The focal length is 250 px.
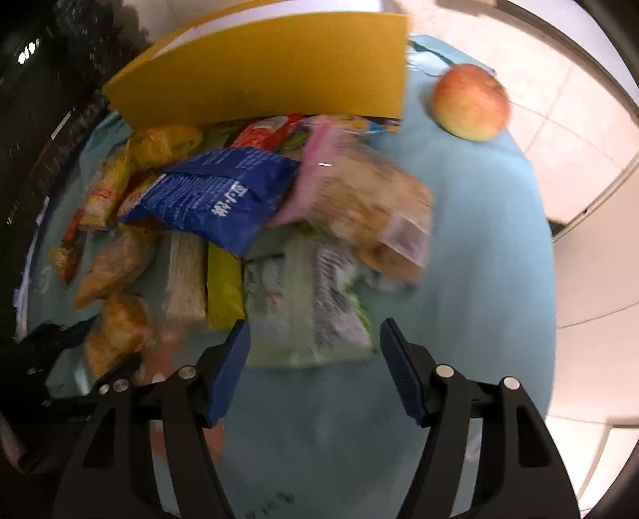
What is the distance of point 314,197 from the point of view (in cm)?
13.1

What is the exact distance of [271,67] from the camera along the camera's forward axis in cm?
15.3

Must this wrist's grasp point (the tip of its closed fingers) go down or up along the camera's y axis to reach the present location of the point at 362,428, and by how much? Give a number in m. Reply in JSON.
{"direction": "down", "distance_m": 0.068}

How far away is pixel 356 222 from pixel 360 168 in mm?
34

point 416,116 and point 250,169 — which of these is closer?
point 250,169

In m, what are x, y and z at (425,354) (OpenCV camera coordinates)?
(0.041, 0.035, 0.081)

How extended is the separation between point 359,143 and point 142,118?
263mm

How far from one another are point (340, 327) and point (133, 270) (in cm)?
16.5

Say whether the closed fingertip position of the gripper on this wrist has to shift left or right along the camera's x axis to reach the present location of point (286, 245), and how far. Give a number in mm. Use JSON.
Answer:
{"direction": "left", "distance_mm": 20}

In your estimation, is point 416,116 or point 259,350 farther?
point 416,116

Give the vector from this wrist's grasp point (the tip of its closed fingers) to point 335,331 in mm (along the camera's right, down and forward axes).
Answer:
(10, 3, 6)

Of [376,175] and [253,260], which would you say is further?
[253,260]

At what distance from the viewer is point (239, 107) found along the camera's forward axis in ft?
0.65

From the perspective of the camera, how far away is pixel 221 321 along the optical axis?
15.2 cm

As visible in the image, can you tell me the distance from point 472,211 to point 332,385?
16.5 centimetres

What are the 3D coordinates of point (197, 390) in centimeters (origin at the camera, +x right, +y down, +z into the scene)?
(-3.9, 4.2, 6.5)

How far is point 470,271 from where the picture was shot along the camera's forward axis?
0.489ft

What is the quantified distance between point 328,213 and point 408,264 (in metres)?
0.06

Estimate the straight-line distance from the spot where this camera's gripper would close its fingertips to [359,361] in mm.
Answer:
39

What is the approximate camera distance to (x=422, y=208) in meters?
0.14

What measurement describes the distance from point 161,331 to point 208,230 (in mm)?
117

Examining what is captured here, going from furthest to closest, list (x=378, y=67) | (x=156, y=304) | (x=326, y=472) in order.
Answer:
1. (x=156, y=304)
2. (x=378, y=67)
3. (x=326, y=472)

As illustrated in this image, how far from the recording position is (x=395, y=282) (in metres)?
0.16

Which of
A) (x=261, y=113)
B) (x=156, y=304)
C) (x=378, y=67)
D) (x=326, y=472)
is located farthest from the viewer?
(x=261, y=113)

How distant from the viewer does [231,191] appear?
0.12m

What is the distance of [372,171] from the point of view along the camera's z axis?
0.14m

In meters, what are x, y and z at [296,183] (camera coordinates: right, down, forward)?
(-0.011, -0.046, 0.139)
